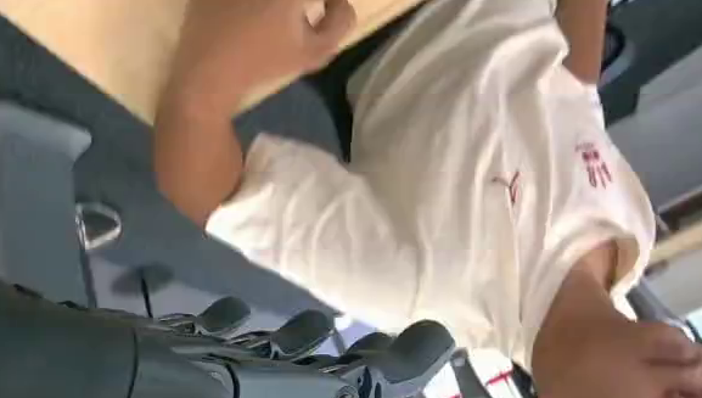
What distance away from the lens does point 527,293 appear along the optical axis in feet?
2.049

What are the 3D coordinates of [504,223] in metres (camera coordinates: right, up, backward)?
(0.170, -0.028, -0.615)

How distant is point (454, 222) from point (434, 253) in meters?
0.045

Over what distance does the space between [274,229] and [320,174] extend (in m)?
0.078

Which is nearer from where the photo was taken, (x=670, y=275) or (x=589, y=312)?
(x=589, y=312)

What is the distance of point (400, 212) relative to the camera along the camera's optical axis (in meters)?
0.593

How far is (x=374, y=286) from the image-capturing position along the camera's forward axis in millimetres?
551

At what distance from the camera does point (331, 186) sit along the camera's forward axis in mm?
552

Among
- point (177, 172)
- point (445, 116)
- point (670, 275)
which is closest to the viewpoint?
point (177, 172)

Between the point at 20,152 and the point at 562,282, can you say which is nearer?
the point at 562,282

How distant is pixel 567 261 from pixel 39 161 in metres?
1.298

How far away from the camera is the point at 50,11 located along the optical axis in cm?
37.8

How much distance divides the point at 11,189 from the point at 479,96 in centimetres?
115.4

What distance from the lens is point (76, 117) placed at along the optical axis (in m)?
1.415

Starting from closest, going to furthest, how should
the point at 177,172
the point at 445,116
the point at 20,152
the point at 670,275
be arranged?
the point at 177,172
the point at 445,116
the point at 20,152
the point at 670,275

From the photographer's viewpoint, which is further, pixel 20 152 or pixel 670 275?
pixel 670 275

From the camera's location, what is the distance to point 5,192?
1202 mm

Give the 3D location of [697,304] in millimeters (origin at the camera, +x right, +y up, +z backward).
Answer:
(1505, -466, -2460)

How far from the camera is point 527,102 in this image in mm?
695

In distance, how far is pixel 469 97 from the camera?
0.646 metres

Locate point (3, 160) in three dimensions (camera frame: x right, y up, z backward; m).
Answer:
(-0.889, 0.101, -1.251)

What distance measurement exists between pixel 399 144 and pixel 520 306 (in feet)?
0.757

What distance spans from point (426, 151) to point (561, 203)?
7.33 inches
